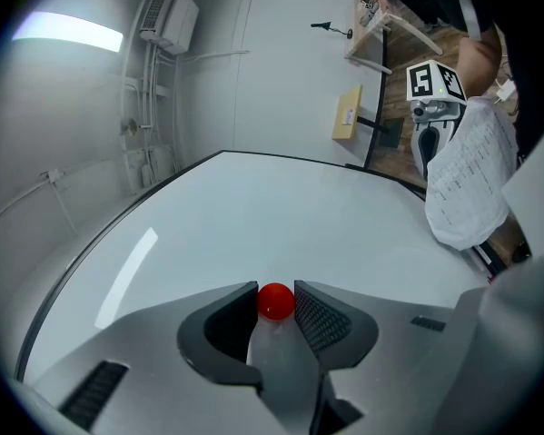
Measured from the camera, point 209,159 is 451 millimeters away.
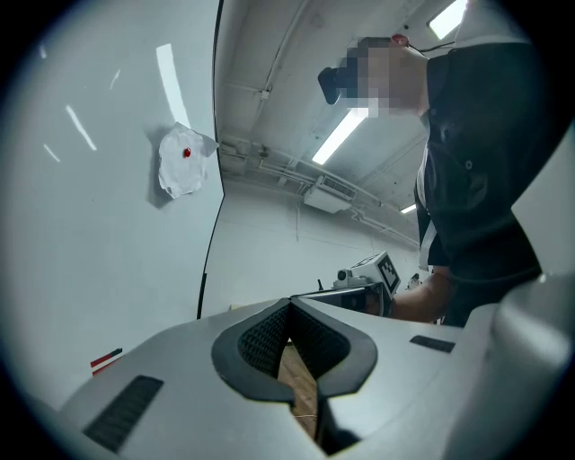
Measured from the camera, point 224,175 is 2499 millimeters away.
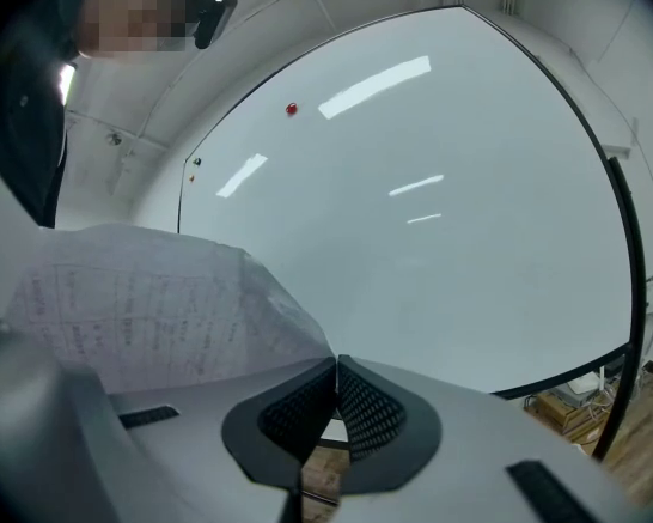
Measured from the camera, the small red magnet at 290,109 is 374 millimeters away.
